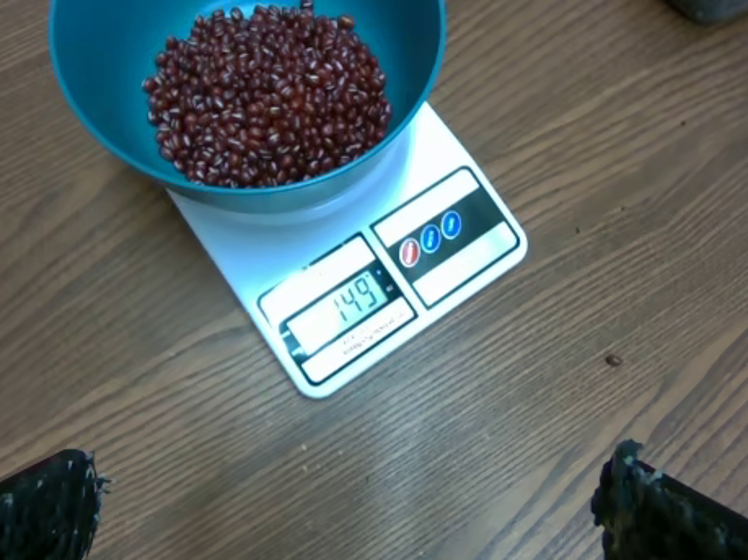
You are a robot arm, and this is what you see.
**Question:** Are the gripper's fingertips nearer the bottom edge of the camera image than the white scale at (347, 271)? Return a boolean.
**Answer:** True.

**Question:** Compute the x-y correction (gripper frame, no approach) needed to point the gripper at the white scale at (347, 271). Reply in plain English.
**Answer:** To center the white scale at (347, 271) on the tool axis, the gripper moves 4 millimetres to the left and 41 millimetres down.

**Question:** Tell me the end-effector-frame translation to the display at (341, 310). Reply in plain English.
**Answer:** The fingertips will meet the display at (341, 310) after a gripper-frame move of 7 millimetres to the left, 59 millimetres down and 178 millimetres forward.

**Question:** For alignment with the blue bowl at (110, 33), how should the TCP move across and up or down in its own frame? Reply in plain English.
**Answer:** Aligning the claw with the blue bowl at (110, 33) in gripper coordinates takes 116 millimetres to the left and 74 millimetres up.

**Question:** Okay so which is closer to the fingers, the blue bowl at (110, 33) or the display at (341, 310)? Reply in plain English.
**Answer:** Of the blue bowl and the display at (341, 310), the one the claw is nearest to is the display.

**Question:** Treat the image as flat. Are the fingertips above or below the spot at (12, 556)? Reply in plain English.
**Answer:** In the image, the fingertips are above the spot at (12, 556).

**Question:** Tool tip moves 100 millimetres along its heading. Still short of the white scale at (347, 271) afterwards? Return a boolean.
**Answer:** true

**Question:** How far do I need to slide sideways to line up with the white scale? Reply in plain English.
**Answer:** The side offset from the fingertips to the white scale works out to 4 millimetres to the left.

